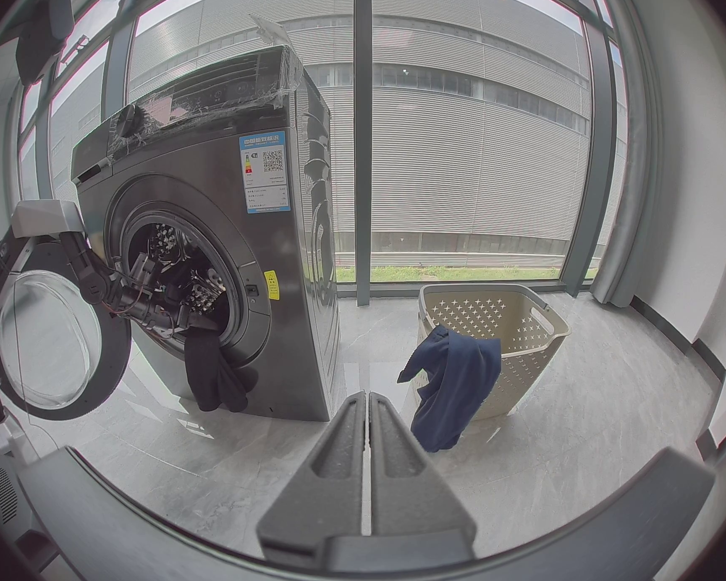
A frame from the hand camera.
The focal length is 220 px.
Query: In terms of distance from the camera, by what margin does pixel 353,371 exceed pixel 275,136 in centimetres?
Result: Roughly 55.2cm
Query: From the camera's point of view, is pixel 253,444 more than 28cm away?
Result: Yes
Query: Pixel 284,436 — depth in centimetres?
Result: Roughly 56.5cm
